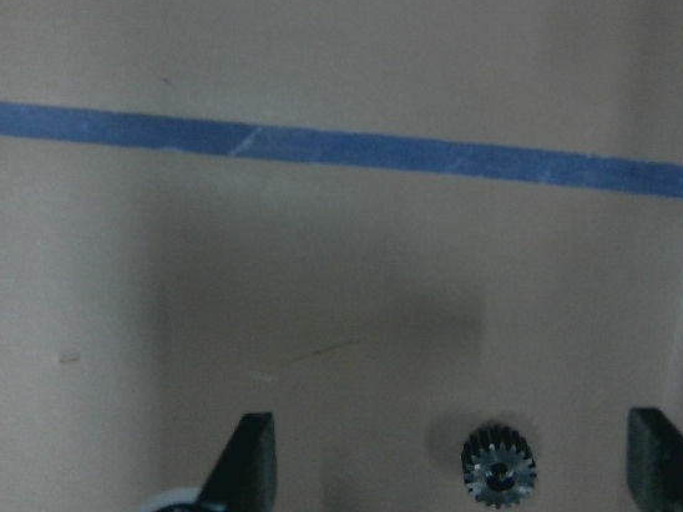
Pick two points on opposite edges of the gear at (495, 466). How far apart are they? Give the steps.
True size ≈ 2.2 cm
Edges: (464, 477), (532, 455)
Size in the image = √((532 - 464)² + (477 - 455)²) = 71 px
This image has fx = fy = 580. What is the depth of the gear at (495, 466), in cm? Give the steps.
Distance = focal length × true size / size in the image = 580 × 2.2 / 71 = 18.0 cm
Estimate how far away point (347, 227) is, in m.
0.172
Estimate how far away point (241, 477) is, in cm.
11.7
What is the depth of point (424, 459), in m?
0.183
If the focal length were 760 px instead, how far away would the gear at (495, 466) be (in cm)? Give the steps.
Distance = focal length × true size / size in the image = 760 × 2.2 / 71 = 23.5 cm
